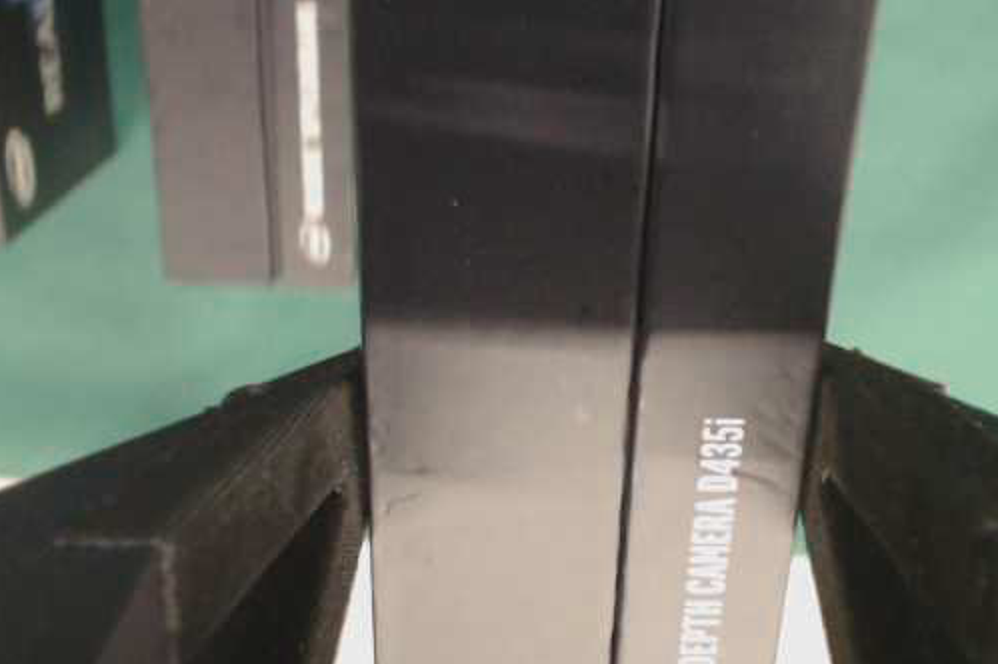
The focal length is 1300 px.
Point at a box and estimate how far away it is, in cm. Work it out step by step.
Pixel: (609, 239)
Endpoints: (363, 301), (829, 301)
Size in pixels = 829 - 363 = 466 px
Physical size ~ 4.9 cm
Depth = focal length * physical size / size in pixels = 1300 * 4.9 / 466 = 13.7 cm
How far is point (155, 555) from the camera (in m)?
0.092
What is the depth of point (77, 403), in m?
0.488
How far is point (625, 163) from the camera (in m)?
0.130
